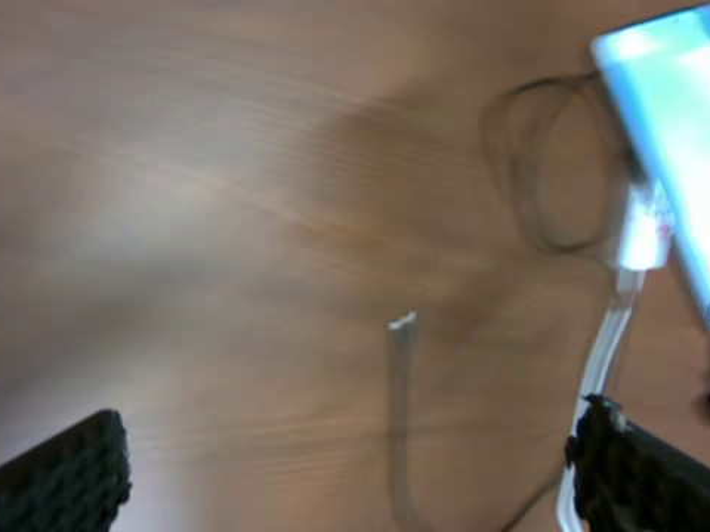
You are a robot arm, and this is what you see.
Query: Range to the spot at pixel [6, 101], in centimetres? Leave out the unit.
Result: 27.9
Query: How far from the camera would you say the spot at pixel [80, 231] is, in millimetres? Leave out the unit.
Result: 305
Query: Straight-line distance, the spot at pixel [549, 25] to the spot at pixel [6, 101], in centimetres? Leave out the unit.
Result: 49.1
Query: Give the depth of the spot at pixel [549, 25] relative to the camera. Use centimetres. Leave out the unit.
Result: 50.2
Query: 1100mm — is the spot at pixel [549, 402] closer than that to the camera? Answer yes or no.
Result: yes
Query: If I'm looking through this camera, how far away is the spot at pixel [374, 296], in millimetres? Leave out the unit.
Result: 425
